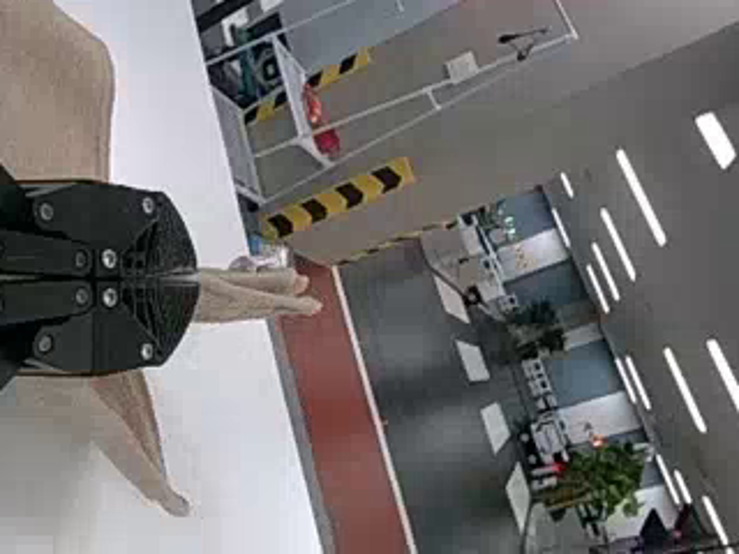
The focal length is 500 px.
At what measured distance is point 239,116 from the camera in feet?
8.194

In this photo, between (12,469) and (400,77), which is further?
(400,77)

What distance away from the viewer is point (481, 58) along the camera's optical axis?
7.139ft

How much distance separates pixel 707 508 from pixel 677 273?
5.070m

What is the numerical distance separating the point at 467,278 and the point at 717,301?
376.4 cm

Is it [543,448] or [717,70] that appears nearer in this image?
[717,70]

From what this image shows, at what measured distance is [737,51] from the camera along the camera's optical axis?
2.021 meters

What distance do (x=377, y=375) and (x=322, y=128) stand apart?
191.9 cm

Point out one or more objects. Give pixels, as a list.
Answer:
- towel (31, 81)

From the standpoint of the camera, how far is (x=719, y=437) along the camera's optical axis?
644.0 centimetres

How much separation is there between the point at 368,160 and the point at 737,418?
5543mm

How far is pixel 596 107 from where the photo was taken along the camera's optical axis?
2.140m

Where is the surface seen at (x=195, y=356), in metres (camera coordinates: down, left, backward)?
(0.069, 0.151, -0.431)

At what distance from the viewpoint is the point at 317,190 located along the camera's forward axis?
2.337 metres

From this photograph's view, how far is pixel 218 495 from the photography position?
396 mm

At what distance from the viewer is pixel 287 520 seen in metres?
0.464

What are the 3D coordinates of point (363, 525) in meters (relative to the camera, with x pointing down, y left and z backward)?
(1.294, 0.033, -2.607)
